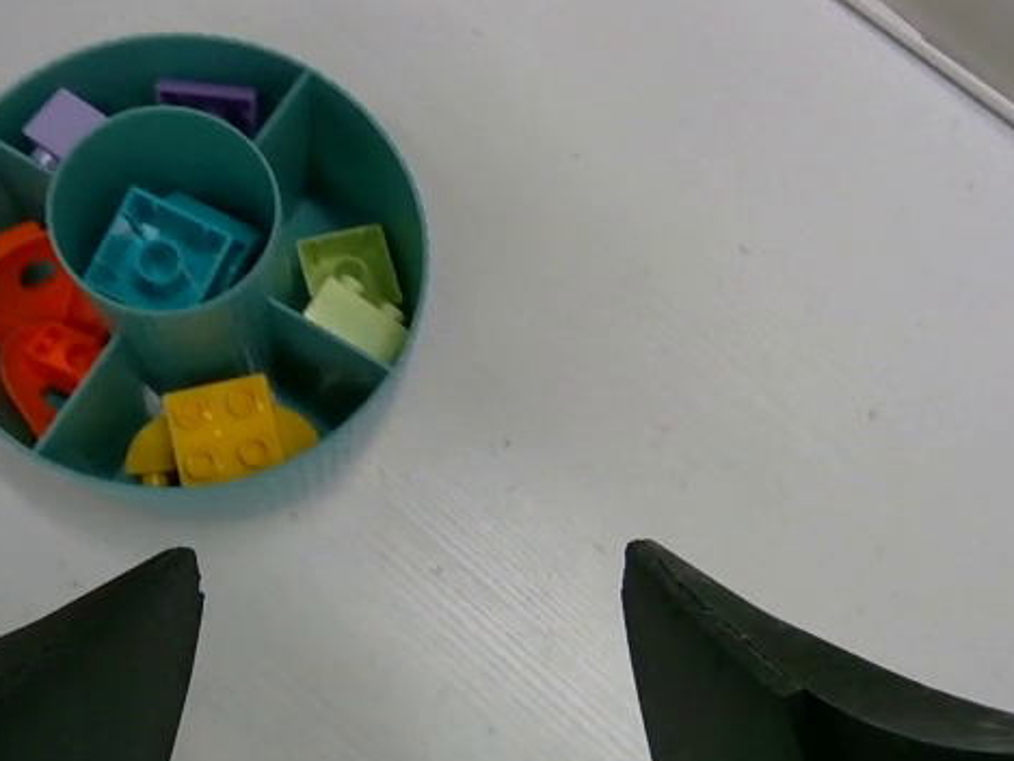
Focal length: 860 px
Q: Before I do anything, I need to know how wide the yellow brick @ (223, 424) is. Measure in centimeters.
A: 3.1 centimeters
Q: Looking at this photo, what's the depth of the lime green lego @ (342, 312)? Measure in centimeters.
A: 26.8 centimeters
Q: Find the real distance, not the image one, between the yellow brick @ (223, 424) and the lime green lego @ (342, 312). Measure in centimeters.
A: 5.1 centimeters
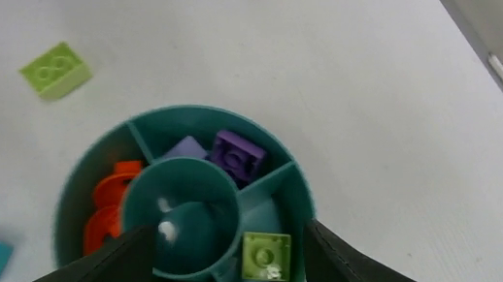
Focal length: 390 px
Q: Before I do anything, I need to know how wide the lime green lego @ (57, 72) is. Measure in centimeters.
A: 4.7 centimeters
Q: Looking at this photo, what's the depth of the lime green lego @ (57, 72)? Measure in centimeters.
A: 32.8 centimeters
